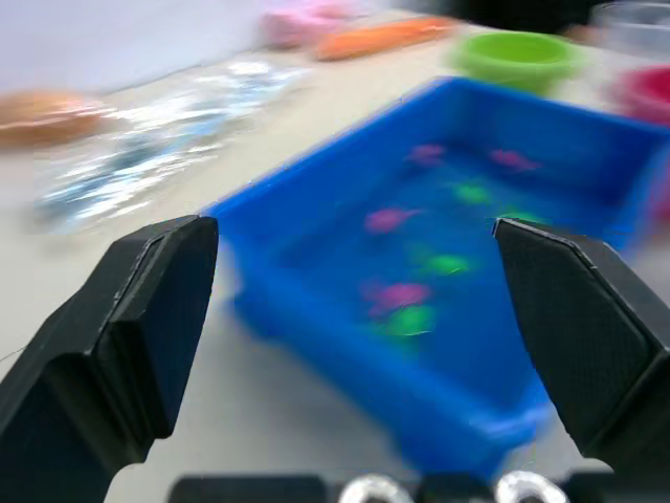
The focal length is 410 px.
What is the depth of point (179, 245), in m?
0.072
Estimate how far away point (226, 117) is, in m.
0.498
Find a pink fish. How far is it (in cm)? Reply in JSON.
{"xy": [396, 296], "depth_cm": 25.2}
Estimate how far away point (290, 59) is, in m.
0.655
